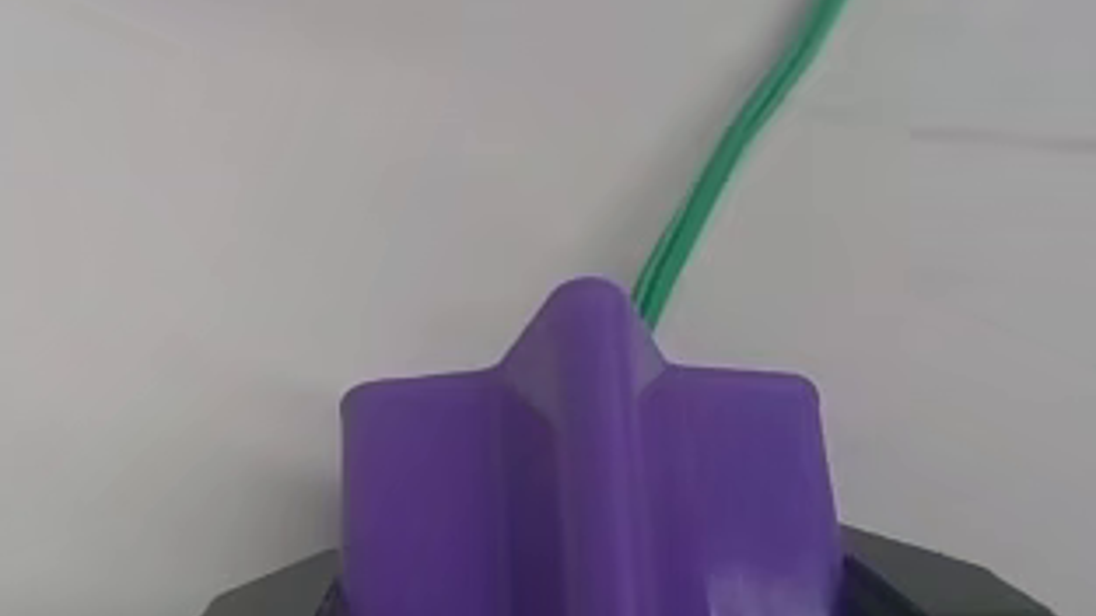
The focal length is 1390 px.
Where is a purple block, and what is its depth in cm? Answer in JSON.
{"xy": [590, 575], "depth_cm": 7.6}
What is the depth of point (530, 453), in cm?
8.4
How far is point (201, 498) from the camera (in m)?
0.110
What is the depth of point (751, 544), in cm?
8.4
